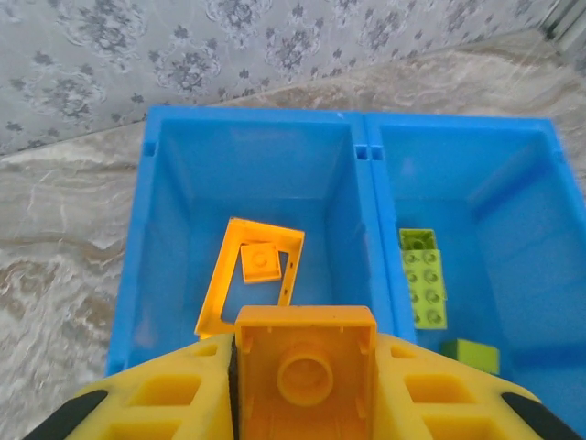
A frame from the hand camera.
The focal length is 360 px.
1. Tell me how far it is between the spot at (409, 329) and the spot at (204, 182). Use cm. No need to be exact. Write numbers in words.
twenty-one centimetres
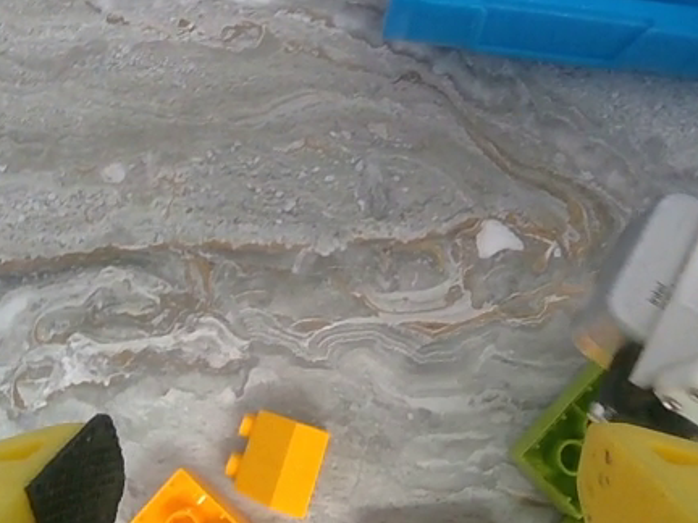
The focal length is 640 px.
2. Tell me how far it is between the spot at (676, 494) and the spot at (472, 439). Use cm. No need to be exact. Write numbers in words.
twenty-one centimetres
